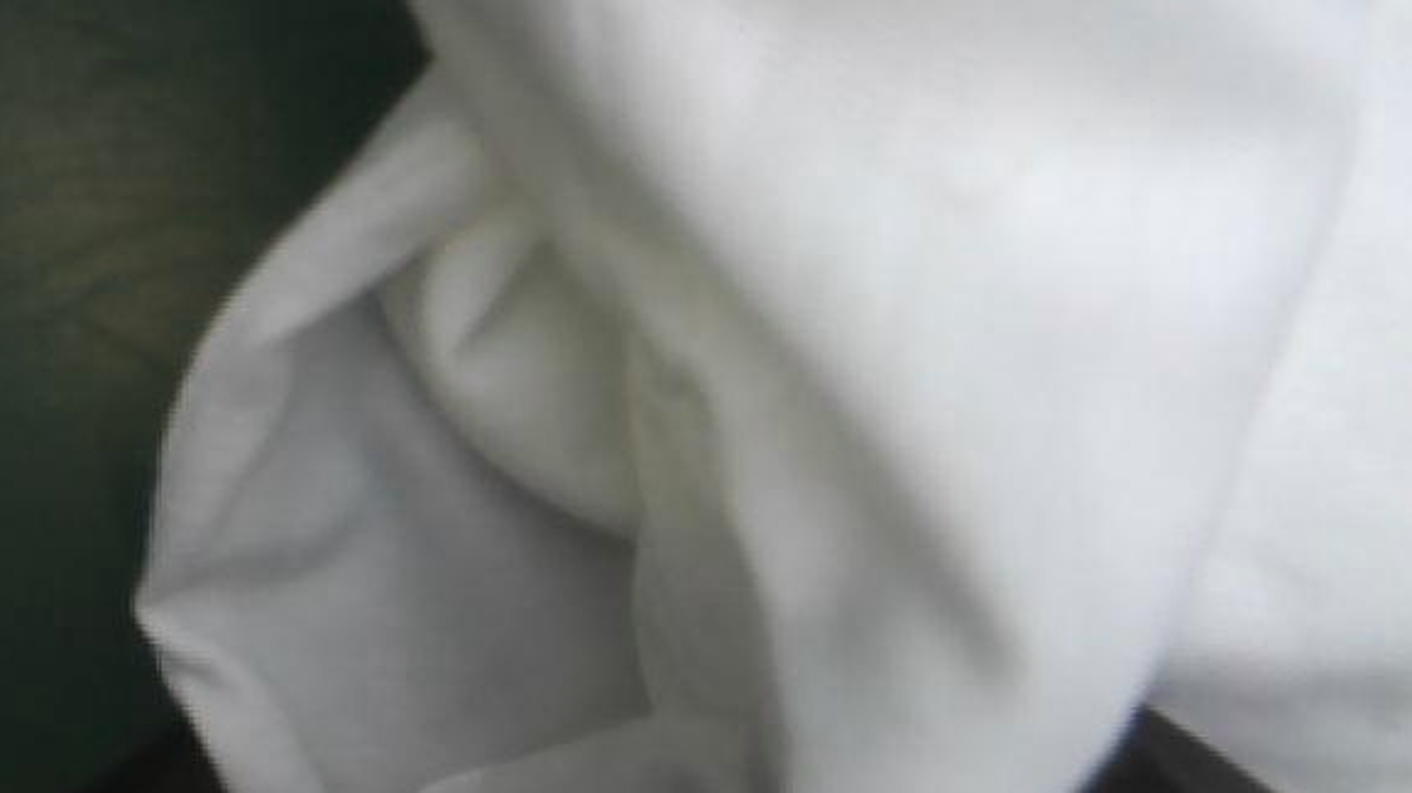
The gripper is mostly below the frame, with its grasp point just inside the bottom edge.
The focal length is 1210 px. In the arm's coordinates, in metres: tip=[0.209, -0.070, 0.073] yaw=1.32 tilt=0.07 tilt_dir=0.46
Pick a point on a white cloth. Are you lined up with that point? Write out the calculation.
White cloth: pixel (862, 370)
Spot straight below the gripper: (686, 786)
Error right in the image ≈ 0.012 m
Error up in the image ≈ 0.050 m
Image right, in the arm's axes = (cos(yaw), sin(yaw)) = (cos(1.32), sin(1.32)) = (0.248, 0.969)
Image up, in the arm's axes = (-sin(yaw), cos(yaw)) = (-0.969, 0.248)
Move = error right * image right + error up * image up = 0.012 * (0.248, 0.969) + 0.050 * (-0.969, 0.248) = (-0.045, 0.024) m
Goal = tip + move = (0.209, -0.070) + (-0.045, 0.024) = (0.164, -0.046) m
Length of the move = sqrt((-0.045)^2 + 0.024^2) = 0.051 m
Lined up (within 0.02 m)? 0.051 >= 0.02, so no
